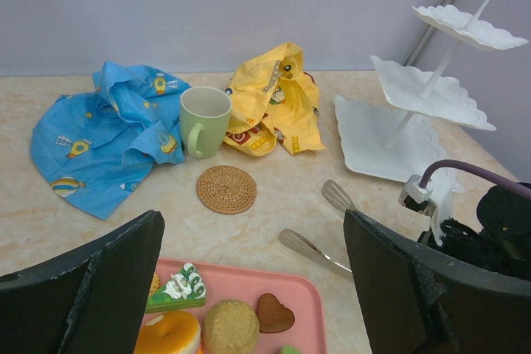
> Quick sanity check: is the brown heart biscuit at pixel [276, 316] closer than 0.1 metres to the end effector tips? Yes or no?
No
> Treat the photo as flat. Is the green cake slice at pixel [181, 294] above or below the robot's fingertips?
The green cake slice at pixel [181, 294] appears below the robot's fingertips in the photo.
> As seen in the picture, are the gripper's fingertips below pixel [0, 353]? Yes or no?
No.
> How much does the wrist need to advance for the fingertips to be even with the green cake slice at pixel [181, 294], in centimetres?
Around 4.9 centimetres forward.
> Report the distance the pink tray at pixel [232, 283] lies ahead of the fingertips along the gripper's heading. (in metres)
0.082 metres forward.
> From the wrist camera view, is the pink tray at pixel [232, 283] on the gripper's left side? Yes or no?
Yes
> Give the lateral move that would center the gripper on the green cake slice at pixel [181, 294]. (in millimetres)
My estimate is 81 millimetres left.
